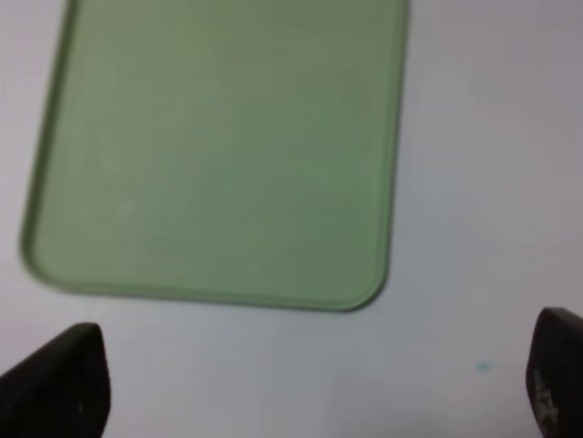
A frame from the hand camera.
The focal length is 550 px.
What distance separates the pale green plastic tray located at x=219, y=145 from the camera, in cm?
42.5
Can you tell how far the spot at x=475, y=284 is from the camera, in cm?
41.1
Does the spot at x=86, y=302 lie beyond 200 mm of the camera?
Yep
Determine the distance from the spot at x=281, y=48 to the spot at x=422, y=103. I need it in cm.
11.8
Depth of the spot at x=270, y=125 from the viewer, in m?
0.429
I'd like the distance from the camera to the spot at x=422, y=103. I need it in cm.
43.5
